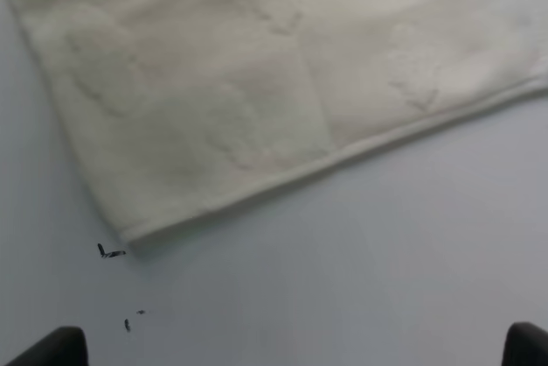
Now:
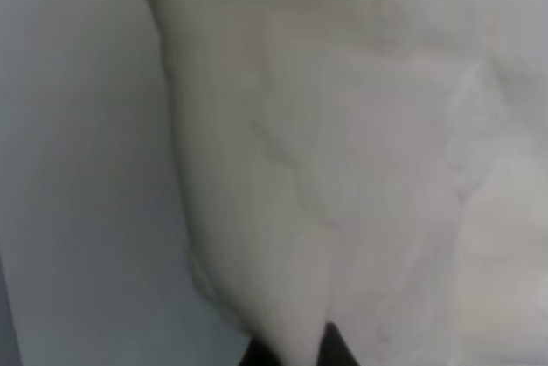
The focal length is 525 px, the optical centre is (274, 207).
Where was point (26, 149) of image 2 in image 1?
out of view
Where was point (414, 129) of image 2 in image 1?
[147, 73]
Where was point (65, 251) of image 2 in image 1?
out of view
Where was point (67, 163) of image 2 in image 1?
out of view
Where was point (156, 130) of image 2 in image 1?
out of view
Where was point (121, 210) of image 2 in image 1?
out of view
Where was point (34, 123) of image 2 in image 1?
out of view
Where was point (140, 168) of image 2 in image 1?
out of view
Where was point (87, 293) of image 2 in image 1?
out of view
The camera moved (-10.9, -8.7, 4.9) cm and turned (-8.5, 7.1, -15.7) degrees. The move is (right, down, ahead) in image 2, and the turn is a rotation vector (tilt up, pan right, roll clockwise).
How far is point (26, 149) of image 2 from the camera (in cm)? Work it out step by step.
In image 1: out of view, so can't triangulate
Estimated depth: about 18.1 cm
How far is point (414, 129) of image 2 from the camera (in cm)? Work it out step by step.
In image 1: (147, 73)
Lens distortion: small
Corrected for the turn = (147, 73) rotated by (8.5, -7.1, 15.7) degrees = (124, -62)
Shift in x = 124 - 414 = -290 px
Pixels from centre = 124 - 274 = -150 px
Depth = (focal length * move right - pixels from centre * move ahead) / shift = (525 * (-10.9) - (-150) * 4.9) / (-290) = (-5722.5 - (-735)) / (-290) = -4987.5 / (-290) = 17.2 cm
